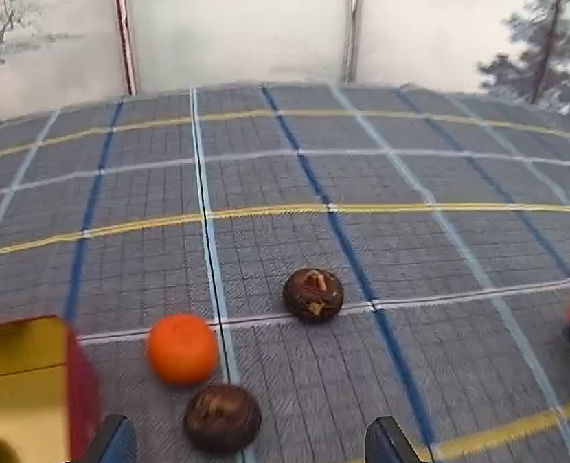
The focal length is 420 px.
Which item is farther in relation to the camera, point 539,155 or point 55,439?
point 539,155

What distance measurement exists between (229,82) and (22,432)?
86.8 centimetres

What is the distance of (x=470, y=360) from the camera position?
251 millimetres

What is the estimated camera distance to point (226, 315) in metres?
0.269

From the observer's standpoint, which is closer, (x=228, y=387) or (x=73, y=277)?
(x=228, y=387)

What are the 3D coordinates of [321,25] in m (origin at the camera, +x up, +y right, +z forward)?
(0.474, 0.090, 0.879)

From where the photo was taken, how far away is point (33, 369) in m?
0.218

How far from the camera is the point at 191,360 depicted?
21.2 cm

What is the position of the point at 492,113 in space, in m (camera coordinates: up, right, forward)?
(0.214, 0.350, 0.640)

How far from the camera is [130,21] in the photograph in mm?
784

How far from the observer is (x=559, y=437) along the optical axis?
20.6cm

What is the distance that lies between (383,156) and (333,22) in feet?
1.911

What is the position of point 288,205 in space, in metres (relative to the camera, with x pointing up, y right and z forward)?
(0.023, 0.003, 0.368)

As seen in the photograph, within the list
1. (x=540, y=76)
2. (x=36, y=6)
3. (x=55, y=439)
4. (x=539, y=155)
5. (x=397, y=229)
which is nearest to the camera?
(x=55, y=439)

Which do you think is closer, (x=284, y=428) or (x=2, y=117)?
(x=284, y=428)

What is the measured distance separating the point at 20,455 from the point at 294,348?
0.585ft

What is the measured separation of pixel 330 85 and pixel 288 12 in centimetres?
33.7

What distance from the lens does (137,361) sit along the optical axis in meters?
0.236

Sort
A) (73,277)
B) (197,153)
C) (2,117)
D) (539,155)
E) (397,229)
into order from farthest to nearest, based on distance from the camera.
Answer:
1. (2,117)
2. (539,155)
3. (197,153)
4. (397,229)
5. (73,277)

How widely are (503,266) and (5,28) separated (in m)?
1.136

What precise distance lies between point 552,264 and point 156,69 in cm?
84.1

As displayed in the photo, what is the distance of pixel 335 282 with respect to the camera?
0.888ft

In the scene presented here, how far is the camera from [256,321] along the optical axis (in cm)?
26.7
